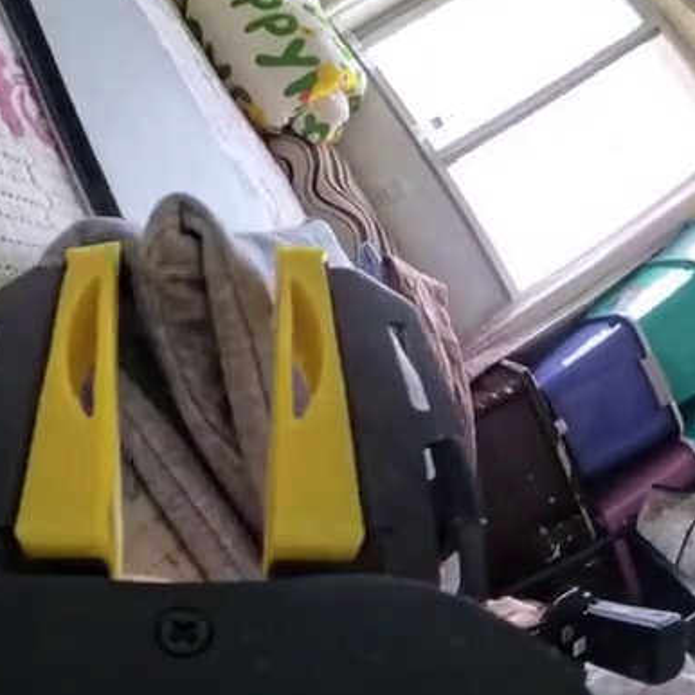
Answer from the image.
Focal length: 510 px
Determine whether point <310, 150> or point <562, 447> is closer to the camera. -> point <562, 447>
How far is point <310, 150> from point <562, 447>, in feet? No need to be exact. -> 4 feet
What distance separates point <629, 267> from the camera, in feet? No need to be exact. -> 6 feet
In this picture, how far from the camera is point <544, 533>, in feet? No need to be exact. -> 5 feet
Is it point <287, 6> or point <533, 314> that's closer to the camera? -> point <287, 6>
